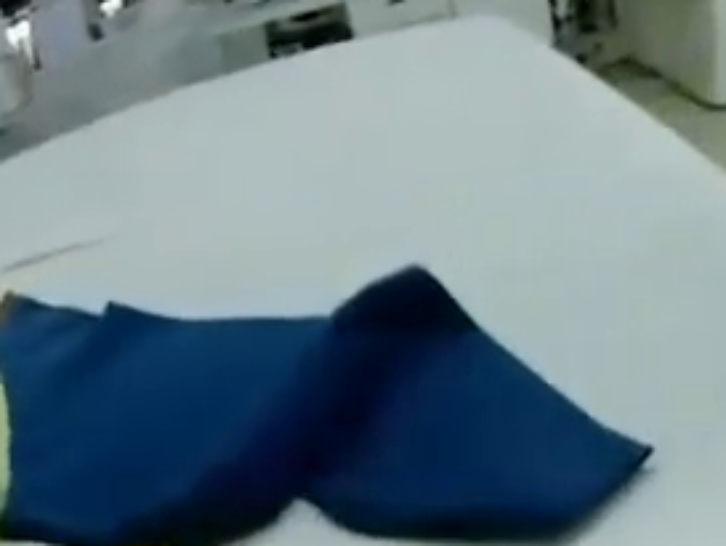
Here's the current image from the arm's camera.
Q1. Identify whichever of the spot at pixel [674, 174] and the spot at pixel [708, 211] lies farther from the camera.
A1. spot at pixel [674, 174]

Q2. Identify whichever of the spot at pixel [158, 54] and the spot at pixel [365, 249] lies farther from the camera.
A2. spot at pixel [158, 54]

Q3. Identify whichever of the spot at pixel [248, 352] and the spot at pixel [602, 318] lies farther from the camera.
A3. spot at pixel [248, 352]

